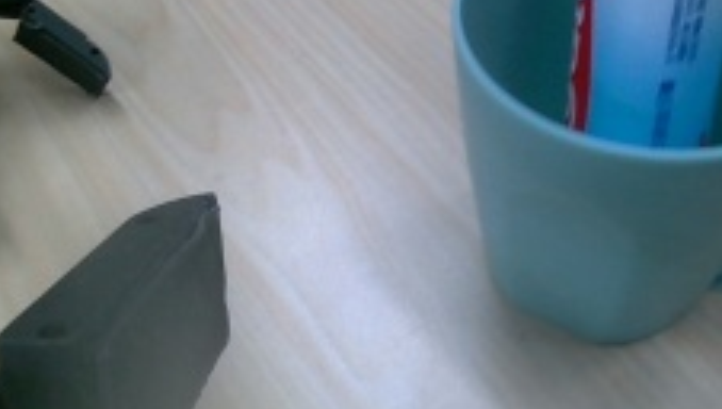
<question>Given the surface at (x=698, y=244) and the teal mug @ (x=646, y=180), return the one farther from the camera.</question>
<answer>That's the surface at (x=698, y=244).</answer>
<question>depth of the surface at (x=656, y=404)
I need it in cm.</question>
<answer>That's 19.5 cm.</answer>
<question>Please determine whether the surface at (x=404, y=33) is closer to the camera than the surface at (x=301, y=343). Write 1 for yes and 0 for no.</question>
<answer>0</answer>
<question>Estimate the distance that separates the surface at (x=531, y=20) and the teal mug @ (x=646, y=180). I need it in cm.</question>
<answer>7.5 cm</answer>
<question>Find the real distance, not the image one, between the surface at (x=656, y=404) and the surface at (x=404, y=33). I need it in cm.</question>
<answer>My estimate is 18.4 cm.</answer>
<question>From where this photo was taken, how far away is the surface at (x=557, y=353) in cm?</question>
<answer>It's 20.8 cm away.</answer>
